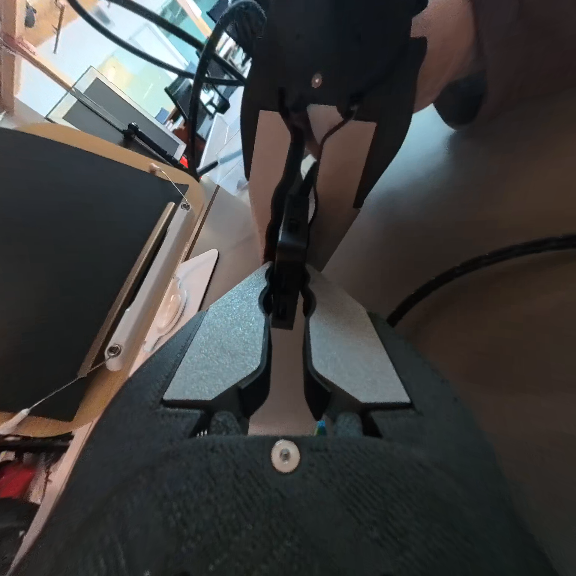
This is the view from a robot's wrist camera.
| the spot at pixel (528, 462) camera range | 0.102 m |
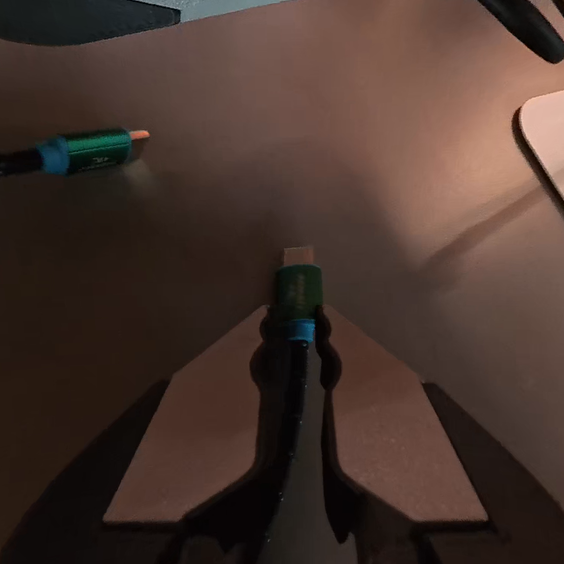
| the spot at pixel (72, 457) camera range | 0.123 m |
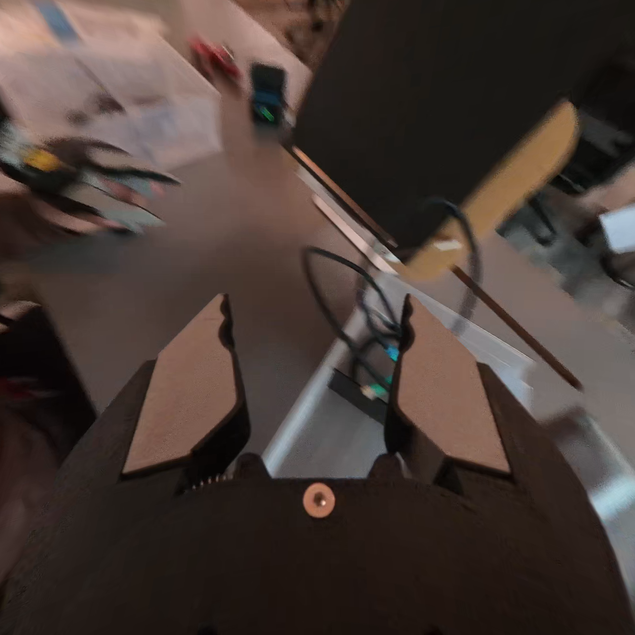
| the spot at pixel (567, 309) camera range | 0.512 m |
